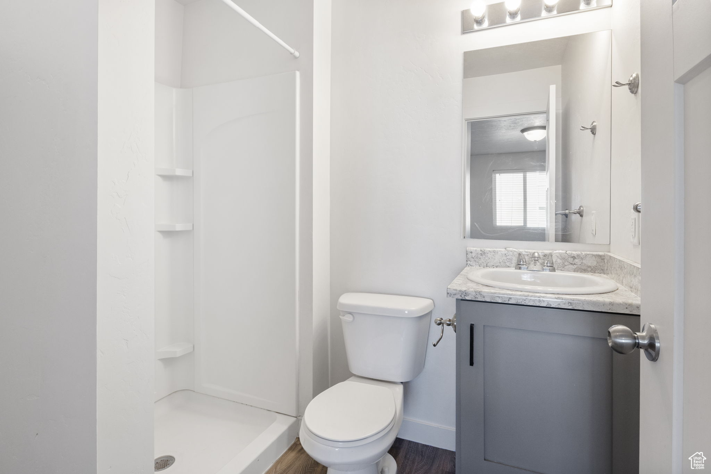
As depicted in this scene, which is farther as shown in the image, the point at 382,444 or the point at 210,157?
the point at 210,157

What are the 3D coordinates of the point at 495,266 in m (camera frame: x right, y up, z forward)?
(0.67, -0.14, 1.78)

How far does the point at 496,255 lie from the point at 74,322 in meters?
1.62

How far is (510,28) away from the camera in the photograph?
176 cm

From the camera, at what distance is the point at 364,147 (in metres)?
2.03

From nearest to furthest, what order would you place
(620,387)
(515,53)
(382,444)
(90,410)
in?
(90,410) < (620,387) < (382,444) < (515,53)

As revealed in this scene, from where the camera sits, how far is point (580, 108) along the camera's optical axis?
1.63 m

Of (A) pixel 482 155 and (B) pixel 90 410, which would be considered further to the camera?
(A) pixel 482 155

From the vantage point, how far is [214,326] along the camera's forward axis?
7.44 ft

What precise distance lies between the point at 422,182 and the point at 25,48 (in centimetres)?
154

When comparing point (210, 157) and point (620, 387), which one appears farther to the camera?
point (210, 157)

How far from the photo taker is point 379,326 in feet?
5.76

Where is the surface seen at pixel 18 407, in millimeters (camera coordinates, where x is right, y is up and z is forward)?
(-700, -354, 769)

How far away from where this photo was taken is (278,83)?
2.02m

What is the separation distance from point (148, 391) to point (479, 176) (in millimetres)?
1602

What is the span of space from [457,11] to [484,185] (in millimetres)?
873

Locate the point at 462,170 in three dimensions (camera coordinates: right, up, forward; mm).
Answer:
(533, 330, 1839)

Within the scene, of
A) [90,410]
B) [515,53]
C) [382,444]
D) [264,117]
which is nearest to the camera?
[90,410]

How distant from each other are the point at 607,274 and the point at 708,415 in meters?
1.28

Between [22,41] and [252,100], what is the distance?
1398 millimetres

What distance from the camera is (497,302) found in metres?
1.28

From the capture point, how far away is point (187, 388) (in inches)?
92.2

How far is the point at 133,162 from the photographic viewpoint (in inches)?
38.3
